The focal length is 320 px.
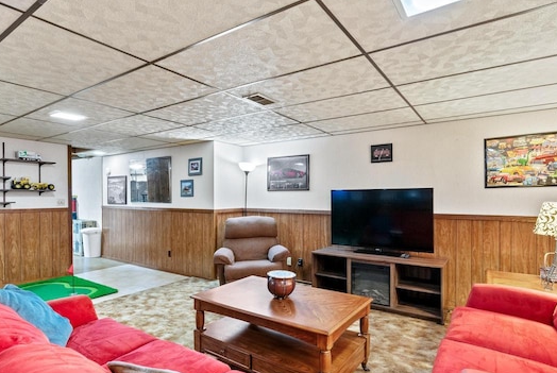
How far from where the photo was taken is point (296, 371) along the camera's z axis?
1948 mm

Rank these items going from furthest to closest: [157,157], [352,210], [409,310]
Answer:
[157,157] > [352,210] > [409,310]

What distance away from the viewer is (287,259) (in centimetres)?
456

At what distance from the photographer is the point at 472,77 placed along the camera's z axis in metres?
2.23

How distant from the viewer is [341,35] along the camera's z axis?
170 cm

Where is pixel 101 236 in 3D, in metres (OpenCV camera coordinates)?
(-3.66, 1.05, 6.81)

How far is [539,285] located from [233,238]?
3.51 meters

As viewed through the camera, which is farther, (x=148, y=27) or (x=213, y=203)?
(x=213, y=203)

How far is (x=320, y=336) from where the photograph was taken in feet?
6.15

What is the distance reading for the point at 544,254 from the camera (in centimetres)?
302

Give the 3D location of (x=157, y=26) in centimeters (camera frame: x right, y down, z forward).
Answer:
(-59, -79, 164)

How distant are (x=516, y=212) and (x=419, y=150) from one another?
4.01 ft

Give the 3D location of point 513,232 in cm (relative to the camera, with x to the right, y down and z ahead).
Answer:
(251, 49, 319)

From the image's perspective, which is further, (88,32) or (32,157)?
(32,157)

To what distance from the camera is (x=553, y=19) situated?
1468 millimetres

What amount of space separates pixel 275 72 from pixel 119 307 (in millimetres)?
3223

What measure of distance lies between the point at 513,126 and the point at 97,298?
5.27 meters

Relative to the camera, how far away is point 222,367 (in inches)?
64.0

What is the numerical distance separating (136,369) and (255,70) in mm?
1838

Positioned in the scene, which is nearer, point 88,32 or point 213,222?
point 88,32

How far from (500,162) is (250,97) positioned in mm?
2723

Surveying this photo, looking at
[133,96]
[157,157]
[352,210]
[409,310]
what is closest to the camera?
[133,96]

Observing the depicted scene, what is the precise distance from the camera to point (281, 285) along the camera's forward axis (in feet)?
7.93
